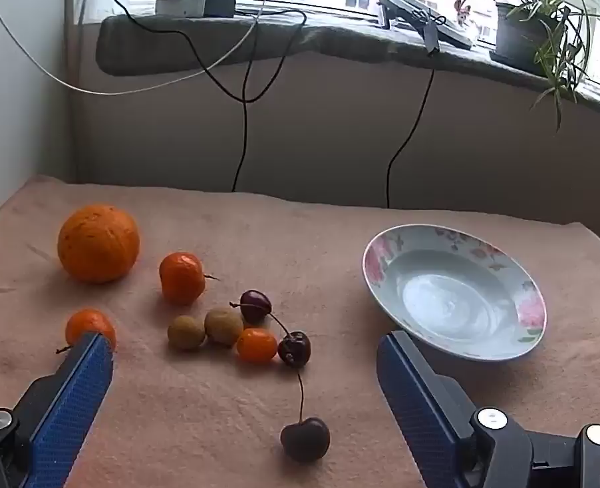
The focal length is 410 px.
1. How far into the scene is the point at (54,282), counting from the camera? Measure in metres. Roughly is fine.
approximately 0.30 m
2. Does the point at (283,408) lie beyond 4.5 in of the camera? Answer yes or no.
yes
